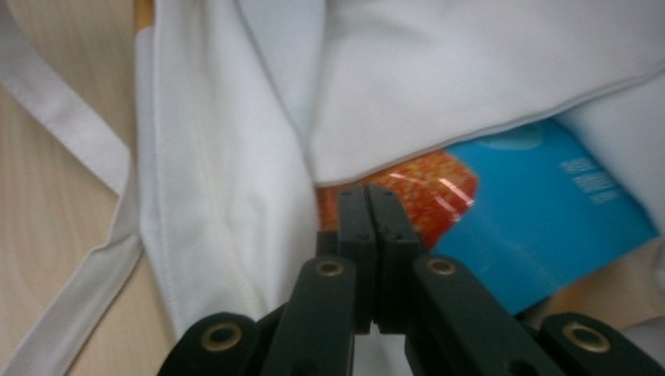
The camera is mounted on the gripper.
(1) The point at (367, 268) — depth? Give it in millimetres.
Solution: I'd estimate 78 mm.
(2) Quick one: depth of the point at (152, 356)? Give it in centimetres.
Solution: Roughly 17 cm from the viewpoint.
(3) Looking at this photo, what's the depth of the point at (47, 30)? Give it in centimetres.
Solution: Somewhere near 25 cm.
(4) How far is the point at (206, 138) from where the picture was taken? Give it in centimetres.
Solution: It's roughly 17 cm from the lens.
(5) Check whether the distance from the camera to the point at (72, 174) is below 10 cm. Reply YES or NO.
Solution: NO
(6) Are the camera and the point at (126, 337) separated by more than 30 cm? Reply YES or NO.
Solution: NO
